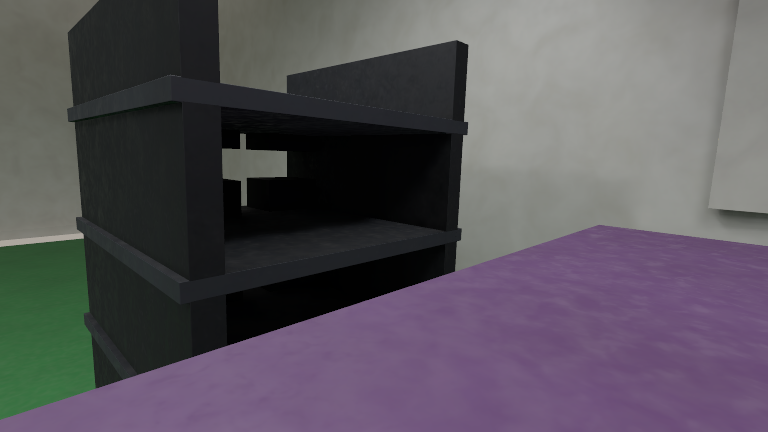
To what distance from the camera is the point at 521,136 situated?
3036 millimetres

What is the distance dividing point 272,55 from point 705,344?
5.64m

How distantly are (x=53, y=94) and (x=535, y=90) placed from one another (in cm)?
716.6

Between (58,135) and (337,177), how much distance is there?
21.995ft

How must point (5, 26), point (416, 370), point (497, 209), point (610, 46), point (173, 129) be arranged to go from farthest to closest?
1. point (5, 26)
2. point (497, 209)
3. point (610, 46)
4. point (173, 129)
5. point (416, 370)

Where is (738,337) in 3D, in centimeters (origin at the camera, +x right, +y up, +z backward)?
(43.3, -14.8, -48.7)

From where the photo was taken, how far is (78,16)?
6344 mm

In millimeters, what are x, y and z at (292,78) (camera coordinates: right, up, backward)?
(-492, 739, -2146)

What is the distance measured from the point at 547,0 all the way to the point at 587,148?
1093mm

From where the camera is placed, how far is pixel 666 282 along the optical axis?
0.71m

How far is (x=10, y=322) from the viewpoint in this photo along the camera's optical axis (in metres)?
3.24

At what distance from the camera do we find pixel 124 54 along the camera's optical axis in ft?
3.39

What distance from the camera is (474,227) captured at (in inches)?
133.24

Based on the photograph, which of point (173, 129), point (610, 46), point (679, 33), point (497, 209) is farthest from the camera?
point (497, 209)

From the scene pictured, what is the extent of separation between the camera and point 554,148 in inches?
113.16

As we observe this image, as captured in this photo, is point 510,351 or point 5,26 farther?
point 5,26

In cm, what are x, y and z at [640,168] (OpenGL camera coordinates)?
(161.9, 30.0, -252.0)

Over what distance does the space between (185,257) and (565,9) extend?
115.83 inches

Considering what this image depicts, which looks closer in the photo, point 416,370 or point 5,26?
point 416,370

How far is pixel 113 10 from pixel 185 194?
2.107 feet

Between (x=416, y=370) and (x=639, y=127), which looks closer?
(x=416, y=370)

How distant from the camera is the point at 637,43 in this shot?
2.48 m

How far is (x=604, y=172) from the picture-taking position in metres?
2.66
